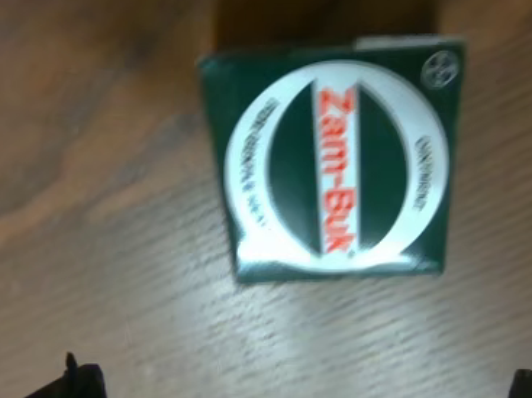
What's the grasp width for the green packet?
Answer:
Best guess: 5.8 centimeters.
